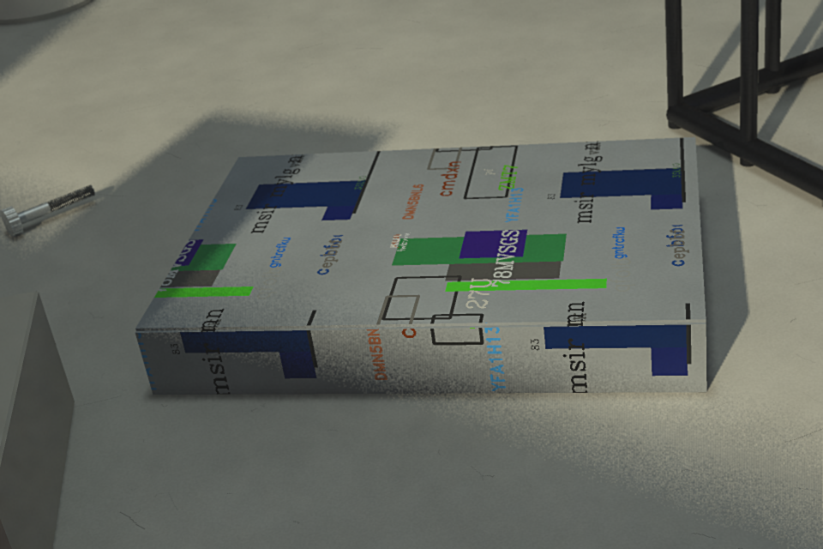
[request] The book at pixel column 441, row 274 vs the bolt at pixel column 42, row 209: is the first one farther from the camera? Answer yes or no.
[reply] No
[request] whats closer to the camera pixel column 791, row 180 or pixel column 807, row 71
[reply] pixel column 791, row 180
[request] Is the distance from the camera to pixel column 820, row 534 greater than the distance to pixel column 275, row 349? Answer yes or no.
[reply] No
[request] Compute the depth of pixel column 588, row 203 in camera coordinates. (Unit: cm) Just the number.
[reply] 43.2
[request] Along the viewing direction, how far away is pixel column 292, row 323, in cm? Just the number.
[reply] 39.1
